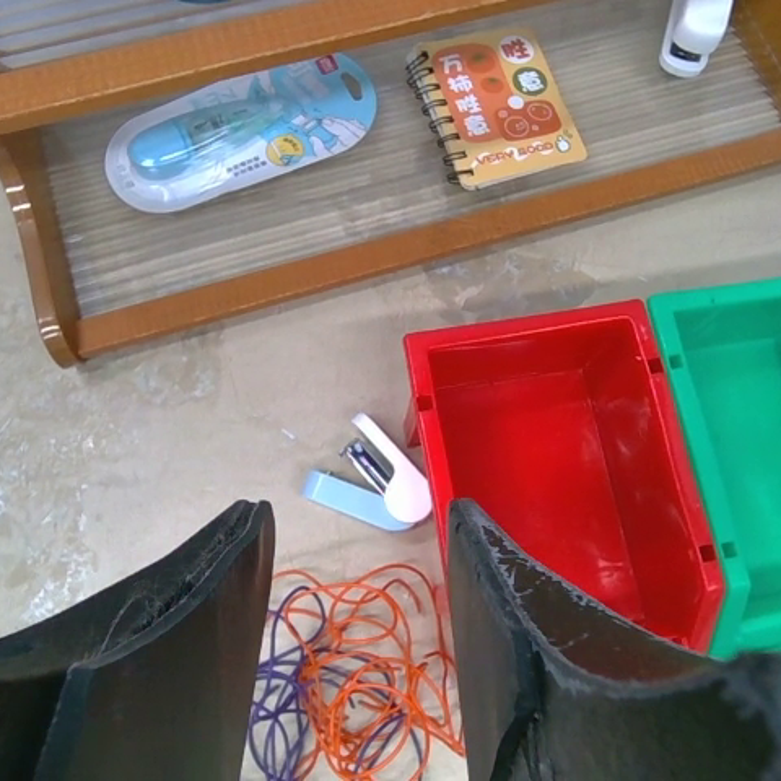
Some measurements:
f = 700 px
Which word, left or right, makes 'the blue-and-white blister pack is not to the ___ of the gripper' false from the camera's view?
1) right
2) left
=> 2)
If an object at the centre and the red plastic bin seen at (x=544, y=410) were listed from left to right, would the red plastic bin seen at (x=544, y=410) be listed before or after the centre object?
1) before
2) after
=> 2)
